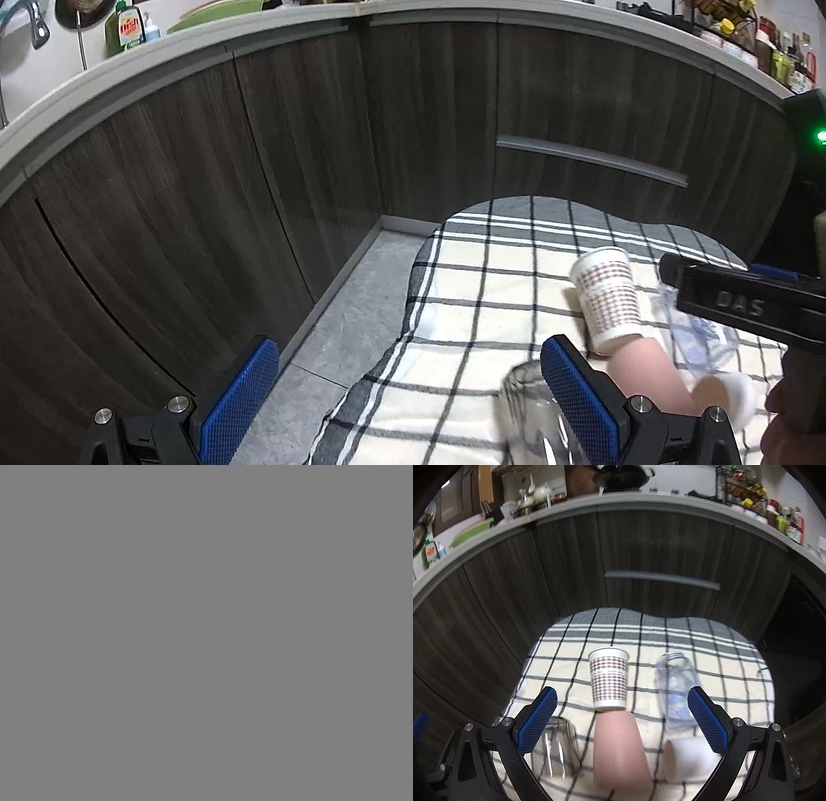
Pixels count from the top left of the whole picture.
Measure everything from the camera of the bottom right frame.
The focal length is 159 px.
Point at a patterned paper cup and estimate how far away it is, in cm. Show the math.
Location: (609, 679)
Edge pixels: (590, 680), (628, 677)
Apparent span = √((628 − 590)² + (680 − 677)²) = 38 px
Physical span ≈ 6.0 cm
Distance from the camera = focal length × physical span / apparent span = 159 × 6.0 / 38 = 25.1 cm
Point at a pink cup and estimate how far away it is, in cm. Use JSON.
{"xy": [617, 749], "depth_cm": 15.8}
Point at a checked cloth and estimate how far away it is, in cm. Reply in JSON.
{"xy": [723, 651], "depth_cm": 31.9}
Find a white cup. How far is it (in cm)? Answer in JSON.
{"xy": [692, 760], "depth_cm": 13.8}
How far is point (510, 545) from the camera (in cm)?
50.5
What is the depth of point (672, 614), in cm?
84.6
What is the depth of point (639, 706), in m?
0.26
